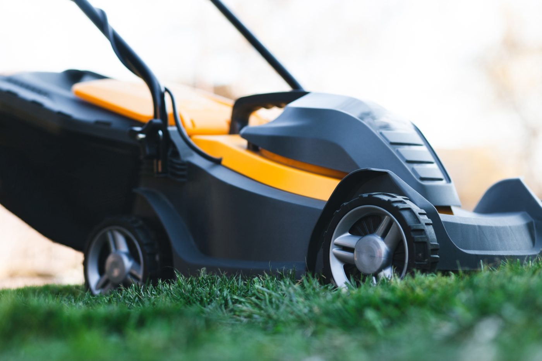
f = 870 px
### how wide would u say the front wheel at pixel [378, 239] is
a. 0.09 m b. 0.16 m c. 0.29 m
b. 0.16 m

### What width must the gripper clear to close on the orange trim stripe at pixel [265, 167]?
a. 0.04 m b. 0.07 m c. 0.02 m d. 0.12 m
a. 0.04 m

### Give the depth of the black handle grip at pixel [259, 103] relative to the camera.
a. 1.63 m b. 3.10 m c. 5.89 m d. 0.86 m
a. 1.63 m

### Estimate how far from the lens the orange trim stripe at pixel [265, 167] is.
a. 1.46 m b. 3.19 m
a. 1.46 m

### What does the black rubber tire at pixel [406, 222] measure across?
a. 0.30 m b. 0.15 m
b. 0.15 m

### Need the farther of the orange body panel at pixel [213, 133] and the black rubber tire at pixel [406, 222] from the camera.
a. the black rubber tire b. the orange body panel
b. the orange body panel

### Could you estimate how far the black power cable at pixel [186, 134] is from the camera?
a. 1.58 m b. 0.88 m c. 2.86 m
a. 1.58 m

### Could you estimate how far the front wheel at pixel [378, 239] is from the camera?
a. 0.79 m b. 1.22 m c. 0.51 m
b. 1.22 m

